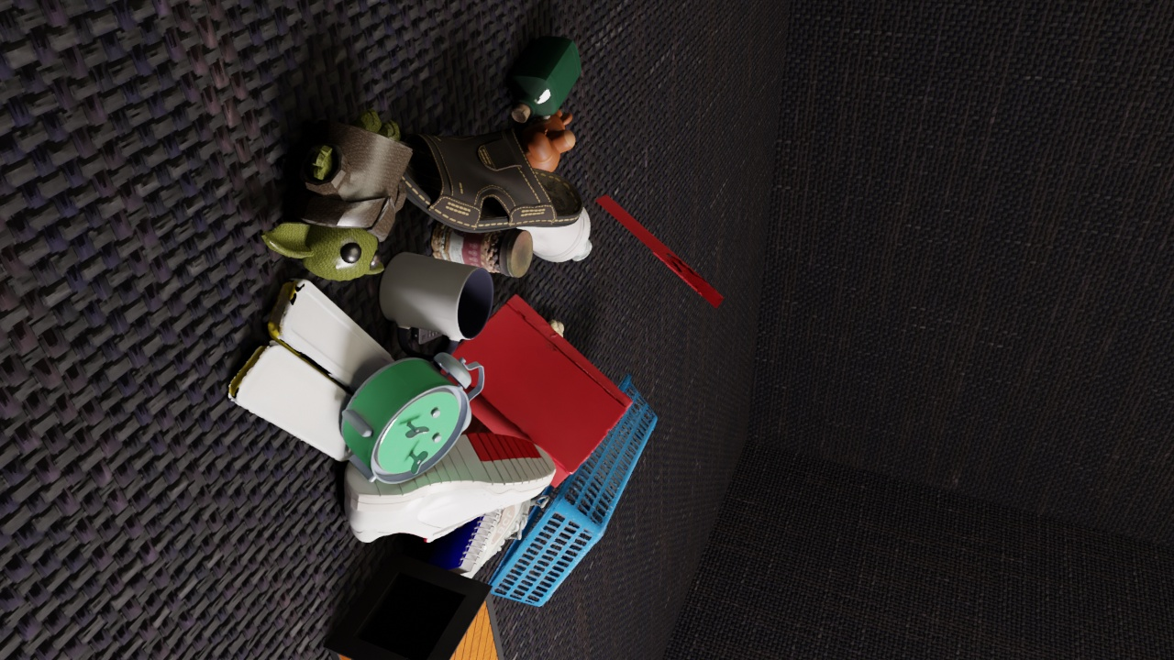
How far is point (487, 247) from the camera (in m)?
0.946
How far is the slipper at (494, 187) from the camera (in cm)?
91.0
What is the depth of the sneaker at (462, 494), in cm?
95.3
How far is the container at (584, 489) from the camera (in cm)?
133.0
